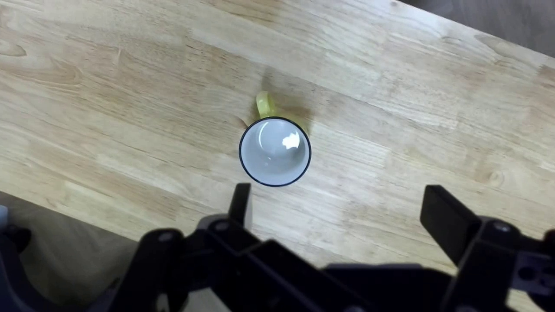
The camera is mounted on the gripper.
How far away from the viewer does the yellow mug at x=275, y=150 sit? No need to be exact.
Maybe 49 cm.
